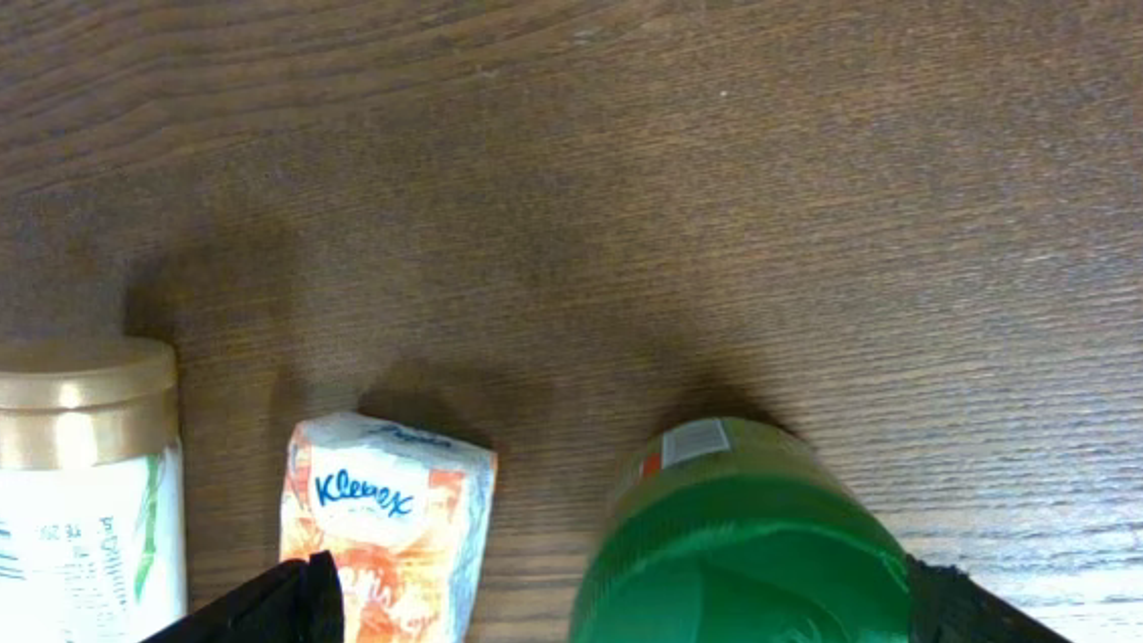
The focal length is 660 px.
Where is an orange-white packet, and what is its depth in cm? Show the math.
Pixel: (387, 492)
Edges: (282, 540), (476, 579)
Size in pixels = √((476 − 282)² + (579 − 540)²) = 198 px
Actual size ≈ 5.4 cm
Depth = focal length × actual size ÷ size in pixels = 660 × 5.4 ÷ 198 = 18.0 cm
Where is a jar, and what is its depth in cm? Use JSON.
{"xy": [73, 411], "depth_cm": 16.9}
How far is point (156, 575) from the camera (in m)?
0.19
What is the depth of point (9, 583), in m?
0.18
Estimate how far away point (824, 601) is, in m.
0.10
